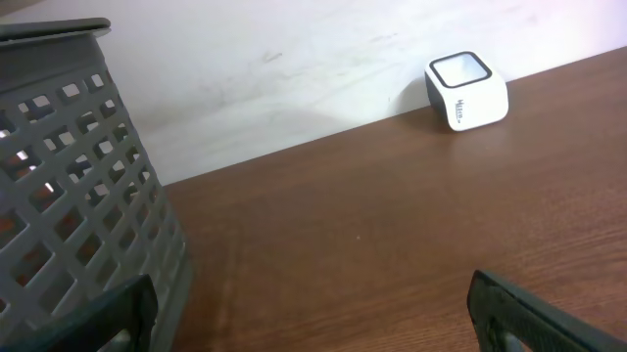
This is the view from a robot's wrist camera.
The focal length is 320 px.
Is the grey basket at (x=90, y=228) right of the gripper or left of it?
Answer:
left
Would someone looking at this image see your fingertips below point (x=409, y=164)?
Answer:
yes
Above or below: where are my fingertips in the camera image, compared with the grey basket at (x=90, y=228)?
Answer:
below
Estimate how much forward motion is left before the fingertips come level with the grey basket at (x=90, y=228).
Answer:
4.6 in
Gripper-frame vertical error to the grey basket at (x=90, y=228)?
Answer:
down by 2.4 in
